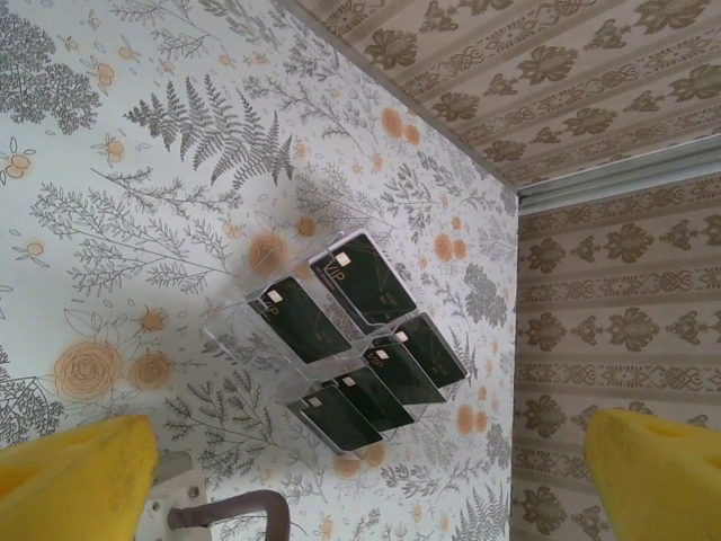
the dark credit card at (329, 410) z-depth: 405 mm
the dark VIP card at (291, 315) separation from fingertips: 278 mm
the dark credit card at (329, 410) left/right of gripper: Left
